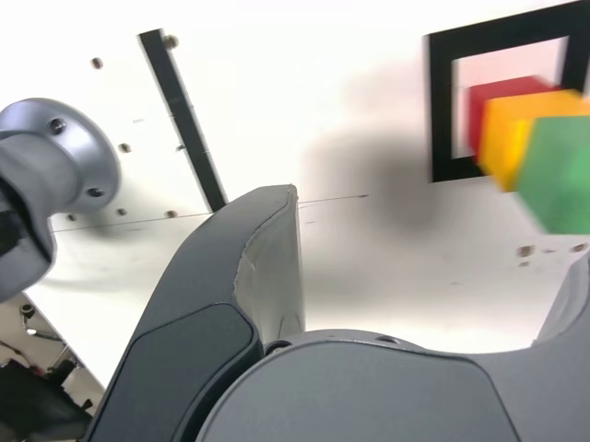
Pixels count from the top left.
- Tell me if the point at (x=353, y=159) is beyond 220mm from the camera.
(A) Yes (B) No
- (A) Yes
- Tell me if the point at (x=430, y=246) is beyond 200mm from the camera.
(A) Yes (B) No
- (A) Yes
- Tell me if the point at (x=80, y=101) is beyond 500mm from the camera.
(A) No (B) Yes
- (A) No
